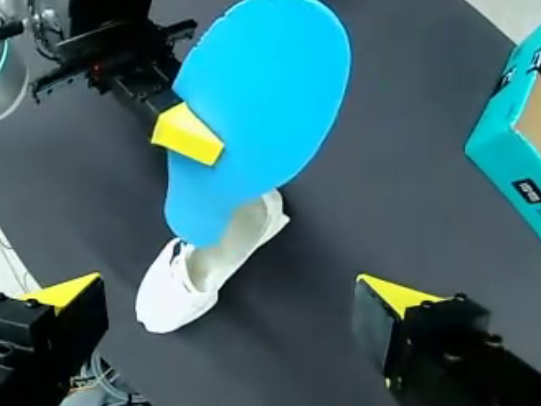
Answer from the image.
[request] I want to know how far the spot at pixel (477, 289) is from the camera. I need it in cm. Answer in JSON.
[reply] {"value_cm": 52.1}
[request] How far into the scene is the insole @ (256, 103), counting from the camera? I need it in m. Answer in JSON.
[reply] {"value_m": 0.165}
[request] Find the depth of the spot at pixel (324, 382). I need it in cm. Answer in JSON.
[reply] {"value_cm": 51.9}
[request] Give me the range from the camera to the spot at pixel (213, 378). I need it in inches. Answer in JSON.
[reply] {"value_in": 20.6}
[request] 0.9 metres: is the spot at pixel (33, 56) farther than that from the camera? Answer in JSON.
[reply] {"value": false}
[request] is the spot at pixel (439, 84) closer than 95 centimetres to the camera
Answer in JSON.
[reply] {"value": true}
